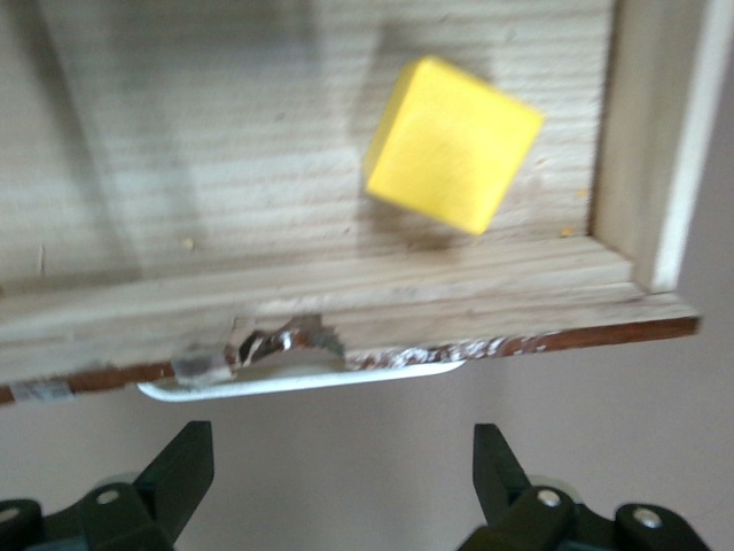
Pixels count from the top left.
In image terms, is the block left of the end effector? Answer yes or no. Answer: No
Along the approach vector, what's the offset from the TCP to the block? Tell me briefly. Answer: Roughly 59 mm ahead of the tips.
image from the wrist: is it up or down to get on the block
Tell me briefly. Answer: Nudge it up.
